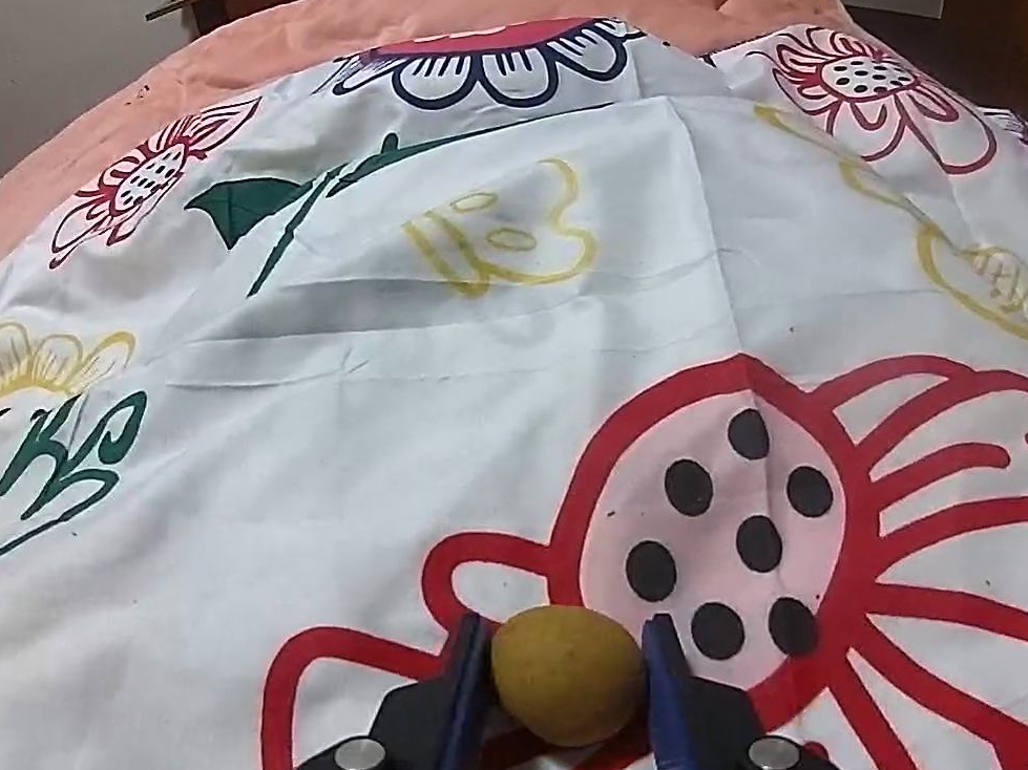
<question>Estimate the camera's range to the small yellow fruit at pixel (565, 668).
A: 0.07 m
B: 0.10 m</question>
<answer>B</answer>
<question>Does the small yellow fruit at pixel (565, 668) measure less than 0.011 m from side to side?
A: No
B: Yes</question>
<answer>A</answer>
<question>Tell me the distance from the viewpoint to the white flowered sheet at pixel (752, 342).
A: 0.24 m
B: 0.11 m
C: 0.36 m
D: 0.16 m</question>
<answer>D</answer>
